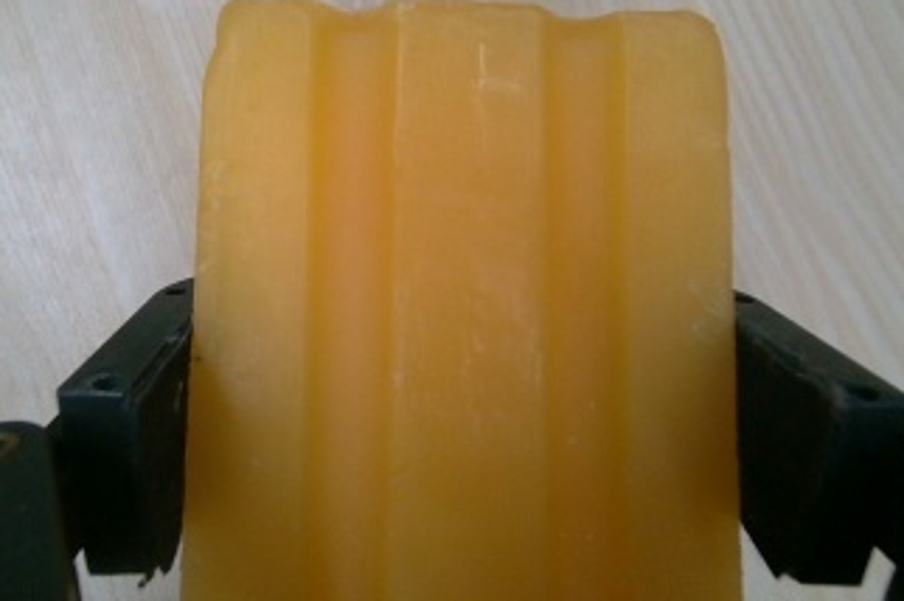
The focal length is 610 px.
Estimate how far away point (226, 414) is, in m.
0.07
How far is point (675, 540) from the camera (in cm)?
7.4
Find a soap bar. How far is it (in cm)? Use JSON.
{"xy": [464, 397], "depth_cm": 7.3}
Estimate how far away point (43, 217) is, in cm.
15.5
